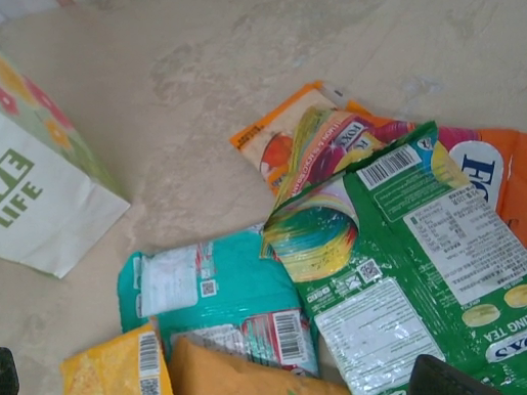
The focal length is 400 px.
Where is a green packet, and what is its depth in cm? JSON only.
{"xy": [406, 269], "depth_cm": 24.1}
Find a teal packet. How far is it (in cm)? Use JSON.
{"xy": [210, 293], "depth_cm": 30.6}
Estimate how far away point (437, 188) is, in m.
0.241
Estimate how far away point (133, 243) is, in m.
0.394
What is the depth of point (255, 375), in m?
0.269
